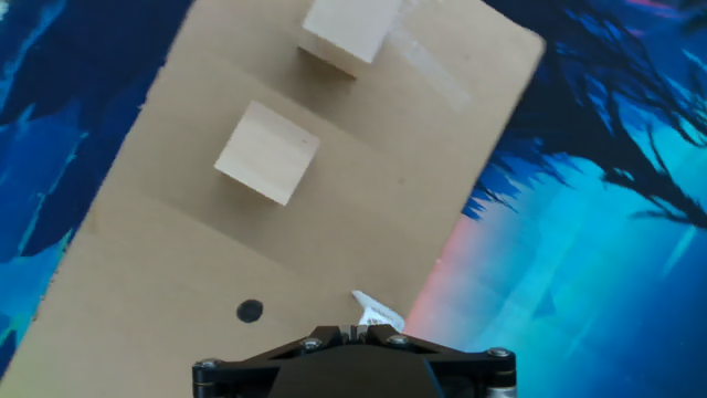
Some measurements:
(1) In the real world, how wide is the pale block at (271, 148)? In inches, please.
Solution: 2.3
(2) Give me the depth of the pale block at (271, 148). In inches, please.
Solution: 14.9
